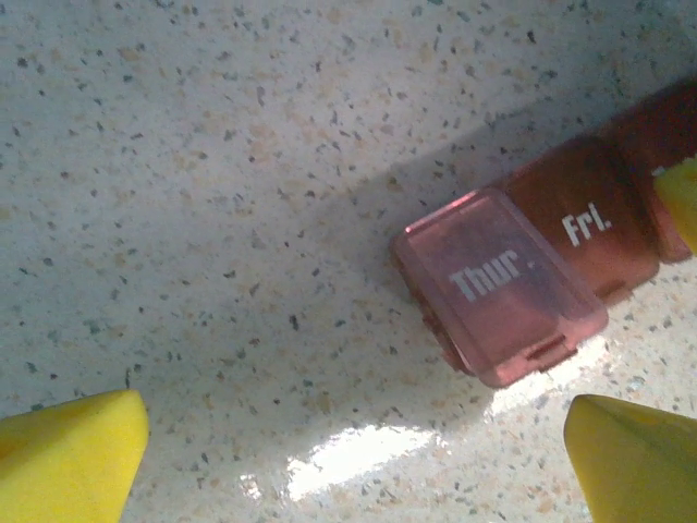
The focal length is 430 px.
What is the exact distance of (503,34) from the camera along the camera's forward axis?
11.8 centimetres

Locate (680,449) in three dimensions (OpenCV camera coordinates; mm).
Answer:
(53, 30, 67)

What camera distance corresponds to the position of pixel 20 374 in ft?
0.372

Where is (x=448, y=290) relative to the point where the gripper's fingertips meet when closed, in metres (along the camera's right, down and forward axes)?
(0.022, -0.027, 0.004)

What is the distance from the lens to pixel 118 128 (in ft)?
0.365

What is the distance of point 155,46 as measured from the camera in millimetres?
111

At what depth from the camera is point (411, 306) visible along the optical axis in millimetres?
121

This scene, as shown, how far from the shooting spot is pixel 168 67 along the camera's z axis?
4.38 inches

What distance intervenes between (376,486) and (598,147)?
108 millimetres

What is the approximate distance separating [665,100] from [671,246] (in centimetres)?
3.6

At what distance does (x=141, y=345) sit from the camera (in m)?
0.116

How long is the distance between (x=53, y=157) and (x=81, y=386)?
0.203ft

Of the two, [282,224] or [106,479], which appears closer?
[106,479]

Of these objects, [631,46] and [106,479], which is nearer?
[106,479]

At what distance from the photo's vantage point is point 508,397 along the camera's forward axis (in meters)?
0.125

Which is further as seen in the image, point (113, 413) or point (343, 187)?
point (343, 187)

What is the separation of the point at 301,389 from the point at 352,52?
0.309 ft

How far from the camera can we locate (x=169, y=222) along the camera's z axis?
114 mm

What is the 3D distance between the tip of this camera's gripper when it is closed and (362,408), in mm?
30

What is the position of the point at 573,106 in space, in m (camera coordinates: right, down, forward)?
(0.064, -0.044, 0.120)

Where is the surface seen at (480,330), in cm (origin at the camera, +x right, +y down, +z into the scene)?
(3.0, 1.6, 9.5)

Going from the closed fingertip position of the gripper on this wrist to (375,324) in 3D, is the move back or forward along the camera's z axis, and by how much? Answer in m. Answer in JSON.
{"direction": "forward", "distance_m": 0.027}

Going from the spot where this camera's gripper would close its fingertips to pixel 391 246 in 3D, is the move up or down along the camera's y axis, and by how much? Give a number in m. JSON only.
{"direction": "up", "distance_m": 0.038}

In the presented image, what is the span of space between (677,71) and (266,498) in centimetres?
17.2

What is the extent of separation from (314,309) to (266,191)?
0.115 ft
